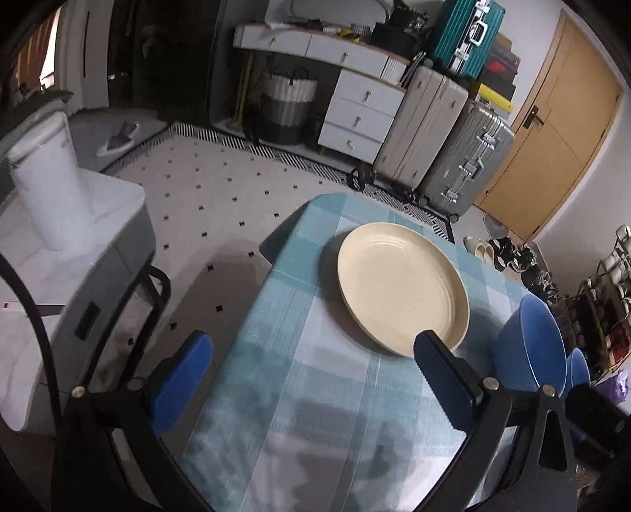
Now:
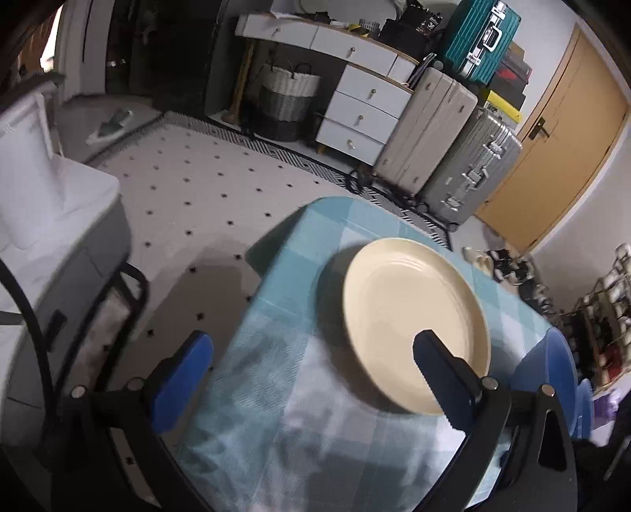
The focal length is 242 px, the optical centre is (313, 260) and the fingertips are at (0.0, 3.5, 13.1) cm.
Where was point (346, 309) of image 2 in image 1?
[340, 275]
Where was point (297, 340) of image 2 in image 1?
[303, 299]
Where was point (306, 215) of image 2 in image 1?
[308, 209]
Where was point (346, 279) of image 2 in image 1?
[339, 253]
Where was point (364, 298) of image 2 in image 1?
[356, 268]
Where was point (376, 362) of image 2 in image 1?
[368, 316]
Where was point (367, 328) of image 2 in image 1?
[358, 290]
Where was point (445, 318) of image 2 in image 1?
[428, 287]
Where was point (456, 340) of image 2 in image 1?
[439, 307]
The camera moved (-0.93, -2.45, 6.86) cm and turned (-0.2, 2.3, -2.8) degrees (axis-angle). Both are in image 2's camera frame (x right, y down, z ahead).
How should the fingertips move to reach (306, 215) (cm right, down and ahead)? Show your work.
In image 1: (308, 209)
Lens distortion: small
Corrected for the turn = (308, 209) rotated by (0.2, -2.3, 2.8) degrees = (301, 208)
Parallax in y = 208 - 215 = -7 px, too small to triangulate
Depth ≈ 27.6 cm
Right of the camera = (x - centre x) · depth / focal length = (306 - 313) · 27.6 / 242 = -0.8 cm
Down from the camera = (y - centre y) · depth / focal length = (215 - 260) · 27.6 / 242 = -5.1 cm
Offset = (right, down, depth) - fingertips = (-0.8, -5.1, 27.6) - (0.0, 3.5, 13.1) = (-0.8, -8.6, 14.5) cm
If I closed now, would that point be between the fingertips? no
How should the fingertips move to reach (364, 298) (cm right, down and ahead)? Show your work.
In image 1: (356, 268)
Lens distortion: small
Corrected for the turn = (356, 268) rotated by (0.2, -2.3, 2.8) degrees = (346, 269)
Parallax in y = 269 - 298 = -29 px
Pixels from centre = 269 - 260 = 9 px
Depth = (focal length · move down - pixels from centre · move ahead) / parallax = (242 · (-2.45) - 9 · 6.86) / (-29) = (-592.9 - 61.74) / (-29) = -654.64 / (-29) = 22.6 cm
Right of the camera ≈ 5.0 cm
Down from the camera ≈ 3.6 cm
Offset = (right, down, depth) - fingertips = (5.0, 3.6, 22.6) - (0.0, 3.5, 13.1) = (5.0, 0.1, 9.5) cm
If I closed now, would that point be between the fingertips? no
